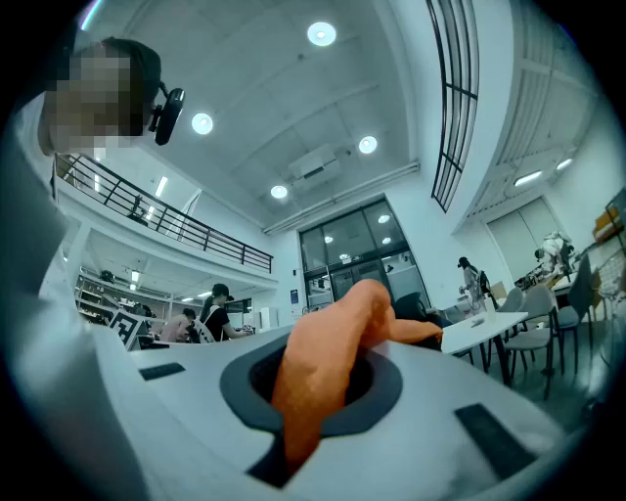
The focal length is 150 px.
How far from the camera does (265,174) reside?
4667 millimetres

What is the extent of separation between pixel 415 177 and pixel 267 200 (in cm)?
543.9

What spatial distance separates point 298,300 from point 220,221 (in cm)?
350.4

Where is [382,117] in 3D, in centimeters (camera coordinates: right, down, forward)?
(197.2, -369.5, 317.3)

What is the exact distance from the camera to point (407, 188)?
12.984 ft

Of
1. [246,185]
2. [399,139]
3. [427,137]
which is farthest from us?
[246,185]

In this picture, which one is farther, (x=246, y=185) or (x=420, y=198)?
(x=246, y=185)

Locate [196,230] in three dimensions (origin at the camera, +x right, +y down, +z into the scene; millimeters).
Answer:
(-3150, -437, 3299)

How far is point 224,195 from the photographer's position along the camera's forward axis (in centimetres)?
439.4

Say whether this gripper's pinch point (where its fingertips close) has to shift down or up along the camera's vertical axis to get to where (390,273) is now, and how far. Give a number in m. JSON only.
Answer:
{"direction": "down", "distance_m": 0.680}

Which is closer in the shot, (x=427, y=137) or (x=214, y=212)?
(x=427, y=137)

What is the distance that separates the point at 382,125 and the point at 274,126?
3.164m

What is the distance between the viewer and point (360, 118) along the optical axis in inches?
129.98

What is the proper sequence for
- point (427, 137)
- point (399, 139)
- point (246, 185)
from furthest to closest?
point (246, 185), point (399, 139), point (427, 137)

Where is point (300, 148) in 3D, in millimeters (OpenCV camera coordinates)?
(-412, -3054, 4047)

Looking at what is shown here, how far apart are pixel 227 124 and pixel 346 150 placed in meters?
3.646

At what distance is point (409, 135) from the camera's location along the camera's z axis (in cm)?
296.9

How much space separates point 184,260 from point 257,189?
360.8 cm

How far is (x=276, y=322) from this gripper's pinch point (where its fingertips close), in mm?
5054

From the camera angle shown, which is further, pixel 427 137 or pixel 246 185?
pixel 246 185

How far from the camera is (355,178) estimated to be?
15.599ft

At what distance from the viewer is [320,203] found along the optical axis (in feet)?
15.898

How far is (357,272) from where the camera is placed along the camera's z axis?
4171mm

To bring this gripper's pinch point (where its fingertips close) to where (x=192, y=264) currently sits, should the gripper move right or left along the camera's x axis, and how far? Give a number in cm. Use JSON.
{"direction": "left", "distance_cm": 277.6}

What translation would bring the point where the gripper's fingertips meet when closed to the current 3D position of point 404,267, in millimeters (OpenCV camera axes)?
(2465, 515, 3507)

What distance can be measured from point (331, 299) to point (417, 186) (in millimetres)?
4391

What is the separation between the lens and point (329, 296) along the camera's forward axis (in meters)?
4.337
